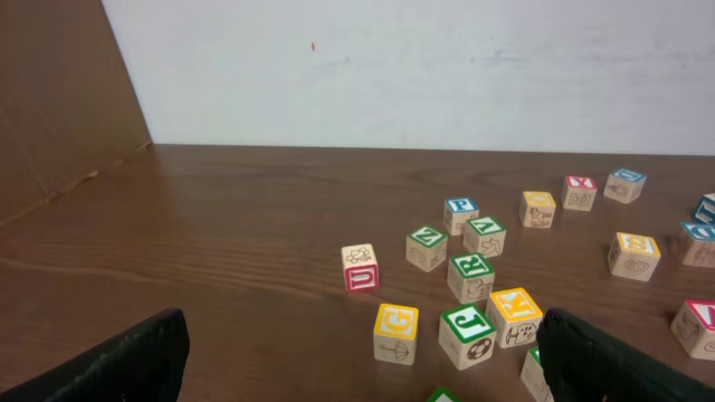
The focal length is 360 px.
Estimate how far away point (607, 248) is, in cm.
37.0
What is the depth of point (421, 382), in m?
0.26
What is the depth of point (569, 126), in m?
0.56
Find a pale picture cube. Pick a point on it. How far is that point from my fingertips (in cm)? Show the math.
Where the fingertips would meet: pixel (356, 330), depth ≈ 9.5 cm
Pale picture cube: pixel (515, 314), depth ≈ 26.7 cm
Forward = object depth - fingertip depth = 26.7 - 9.5 = 17.2 cm
Right of the fingertips ≈ 11.6 cm
Down from the fingertips ≈ 5.0 cm
Total distance = √(forward² + right² + down²) = √(17.2² + 11.6² + 5.0²) = 21.3 cm
